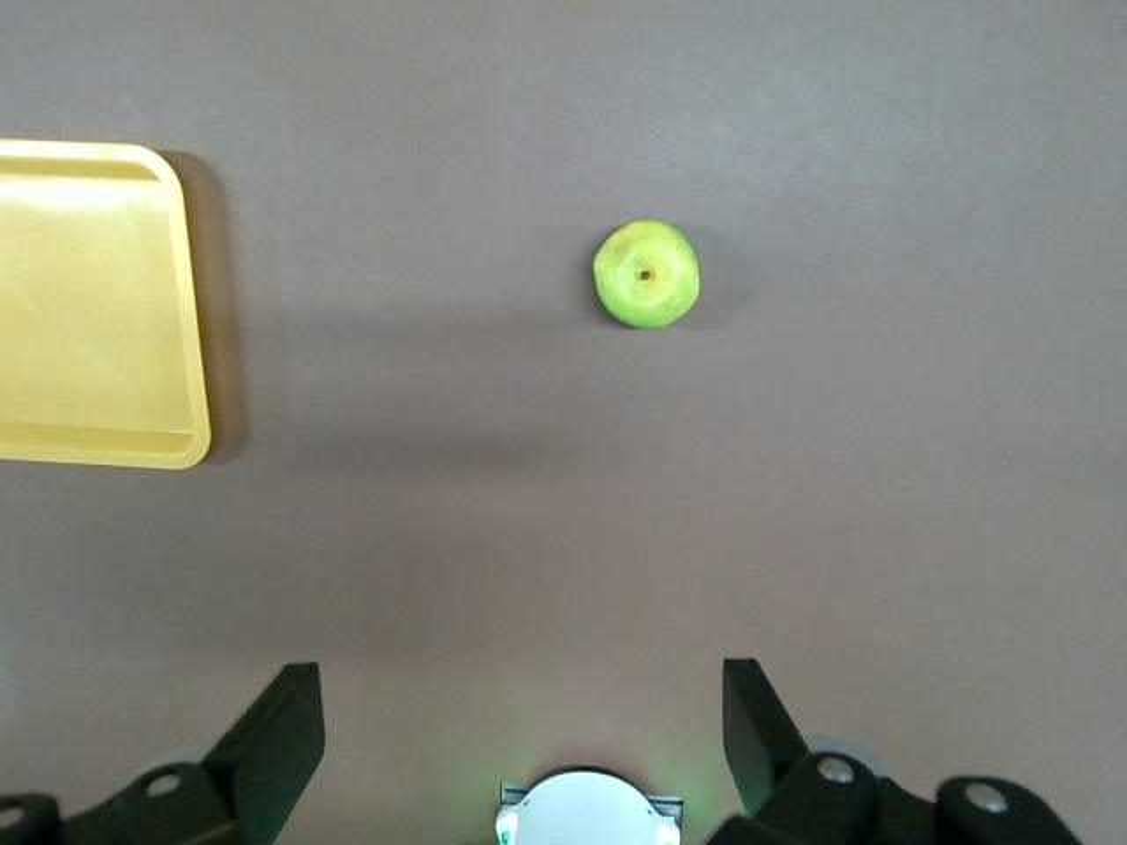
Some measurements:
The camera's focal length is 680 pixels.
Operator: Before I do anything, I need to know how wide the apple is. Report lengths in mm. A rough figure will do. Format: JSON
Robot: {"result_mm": 70}
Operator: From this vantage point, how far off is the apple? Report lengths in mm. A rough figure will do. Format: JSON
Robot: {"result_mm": 467}
